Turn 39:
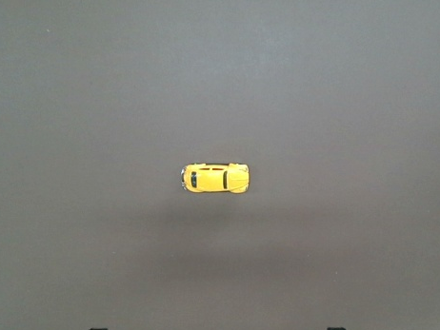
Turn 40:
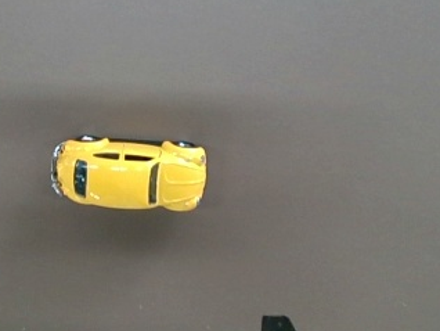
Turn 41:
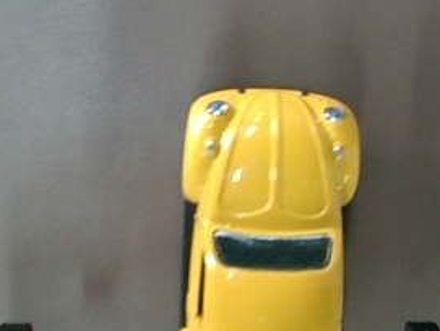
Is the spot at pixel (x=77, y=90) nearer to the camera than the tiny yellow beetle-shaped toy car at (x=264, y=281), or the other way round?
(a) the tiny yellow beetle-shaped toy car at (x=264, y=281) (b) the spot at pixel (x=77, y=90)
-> a
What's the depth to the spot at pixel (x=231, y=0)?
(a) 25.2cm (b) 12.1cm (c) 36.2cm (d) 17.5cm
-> d
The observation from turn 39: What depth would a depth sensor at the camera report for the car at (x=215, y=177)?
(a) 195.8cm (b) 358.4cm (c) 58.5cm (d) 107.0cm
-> c
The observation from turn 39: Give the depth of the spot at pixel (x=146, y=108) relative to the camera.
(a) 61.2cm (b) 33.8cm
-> a
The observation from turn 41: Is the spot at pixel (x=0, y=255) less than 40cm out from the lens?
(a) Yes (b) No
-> a
